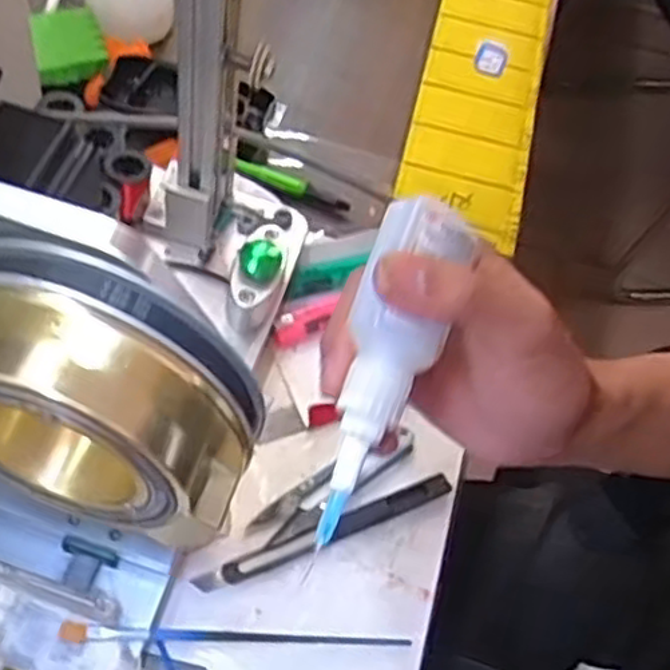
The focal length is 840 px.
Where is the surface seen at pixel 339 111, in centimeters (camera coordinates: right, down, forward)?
(0.1, -15.5, 60.2)

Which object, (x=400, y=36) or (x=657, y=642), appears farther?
(x=400, y=36)

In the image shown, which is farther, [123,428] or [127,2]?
[127,2]

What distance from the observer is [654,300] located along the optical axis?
4.433 ft

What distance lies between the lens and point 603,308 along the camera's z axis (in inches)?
52.79

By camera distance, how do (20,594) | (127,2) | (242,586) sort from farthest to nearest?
1. (127,2)
2. (242,586)
3. (20,594)

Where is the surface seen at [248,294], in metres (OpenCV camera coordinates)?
(-0.047, -0.021, 0.443)

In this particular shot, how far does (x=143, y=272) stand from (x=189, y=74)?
194mm

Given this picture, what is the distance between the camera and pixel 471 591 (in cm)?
53.6

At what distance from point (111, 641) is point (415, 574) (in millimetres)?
154

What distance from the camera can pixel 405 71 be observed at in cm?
65.2

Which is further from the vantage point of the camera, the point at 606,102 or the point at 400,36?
the point at 606,102

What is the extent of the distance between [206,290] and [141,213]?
0.199 feet

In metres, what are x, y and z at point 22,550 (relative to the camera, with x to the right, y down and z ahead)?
(-0.148, 0.102, 0.381)

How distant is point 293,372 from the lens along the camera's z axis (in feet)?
1.552

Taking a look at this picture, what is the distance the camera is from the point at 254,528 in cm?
41.9

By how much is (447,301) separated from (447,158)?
0.311m

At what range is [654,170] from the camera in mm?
1591

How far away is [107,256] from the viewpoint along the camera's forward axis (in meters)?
0.245

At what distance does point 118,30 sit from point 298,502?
14.05 inches

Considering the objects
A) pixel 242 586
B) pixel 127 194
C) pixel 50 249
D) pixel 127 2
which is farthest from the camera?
pixel 127 2

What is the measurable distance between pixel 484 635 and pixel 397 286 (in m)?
0.339

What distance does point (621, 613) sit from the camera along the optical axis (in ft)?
1.716
